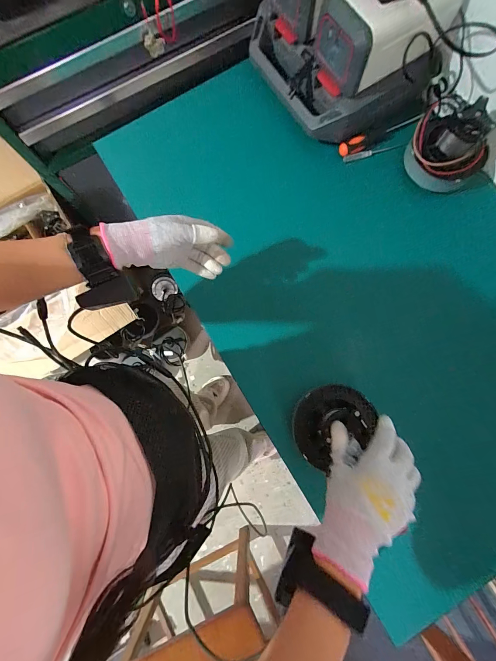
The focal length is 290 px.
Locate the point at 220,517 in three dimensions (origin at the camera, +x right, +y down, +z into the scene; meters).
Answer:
(-0.109, 0.733, 1.149)

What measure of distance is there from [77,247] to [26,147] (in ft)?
1.595

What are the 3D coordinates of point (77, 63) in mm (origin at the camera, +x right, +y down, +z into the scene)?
(-304, -476, 522)

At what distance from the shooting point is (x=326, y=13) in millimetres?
454

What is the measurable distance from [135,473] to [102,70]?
0.718 metres

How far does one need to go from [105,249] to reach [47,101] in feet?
1.531

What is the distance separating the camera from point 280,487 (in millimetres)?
1163

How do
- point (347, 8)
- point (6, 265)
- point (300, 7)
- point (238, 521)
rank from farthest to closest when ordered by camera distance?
point (238, 521) → point (300, 7) → point (347, 8) → point (6, 265)

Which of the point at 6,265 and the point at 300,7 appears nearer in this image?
the point at 6,265

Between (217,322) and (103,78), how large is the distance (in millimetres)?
540

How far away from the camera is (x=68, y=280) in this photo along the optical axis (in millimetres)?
341

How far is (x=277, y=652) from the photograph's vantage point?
0.789ft

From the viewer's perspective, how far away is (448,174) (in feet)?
1.672

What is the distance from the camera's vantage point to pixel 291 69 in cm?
55.1

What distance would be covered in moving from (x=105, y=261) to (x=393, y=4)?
0.526 metres

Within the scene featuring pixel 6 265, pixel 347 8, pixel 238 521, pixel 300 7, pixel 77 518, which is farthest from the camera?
pixel 238 521

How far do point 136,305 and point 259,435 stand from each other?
2.334ft

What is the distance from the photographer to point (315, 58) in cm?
49.7

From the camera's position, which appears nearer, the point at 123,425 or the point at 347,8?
the point at 123,425

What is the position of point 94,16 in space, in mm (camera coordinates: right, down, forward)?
(-253, -516, 481)

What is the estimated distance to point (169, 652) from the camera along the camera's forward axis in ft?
2.352

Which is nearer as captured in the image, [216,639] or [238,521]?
[216,639]

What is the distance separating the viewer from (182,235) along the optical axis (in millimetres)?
358
